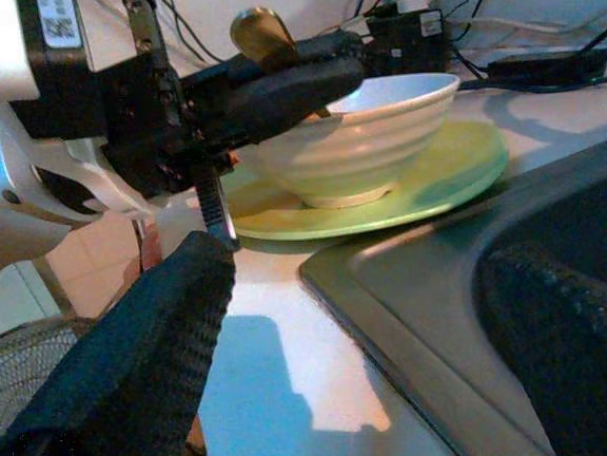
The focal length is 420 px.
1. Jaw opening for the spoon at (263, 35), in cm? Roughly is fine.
2 cm
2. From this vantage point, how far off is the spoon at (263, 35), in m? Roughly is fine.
0.16 m
